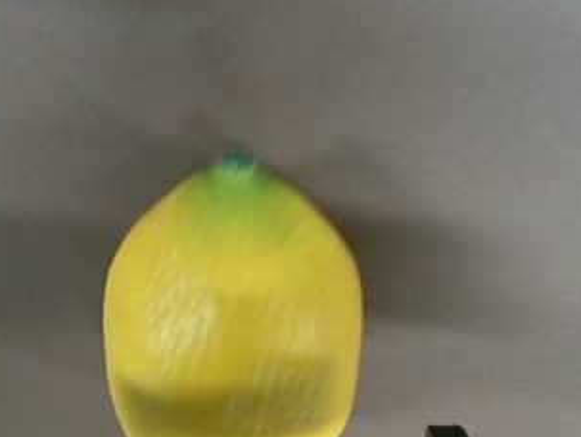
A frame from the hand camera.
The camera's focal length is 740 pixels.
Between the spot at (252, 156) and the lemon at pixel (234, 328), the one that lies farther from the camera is the spot at (252, 156).
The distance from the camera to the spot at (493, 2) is 16.6 centimeters.
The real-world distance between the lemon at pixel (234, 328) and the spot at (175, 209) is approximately 3.0 centimeters.
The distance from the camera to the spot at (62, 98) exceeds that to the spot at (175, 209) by 2.4 centimeters.
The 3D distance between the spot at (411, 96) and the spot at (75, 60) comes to 8.3 centimeters.
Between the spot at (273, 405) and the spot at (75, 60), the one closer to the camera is the spot at (273, 405).
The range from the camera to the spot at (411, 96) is 17.8 centimeters.
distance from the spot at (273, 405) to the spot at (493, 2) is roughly 10.1 centimeters
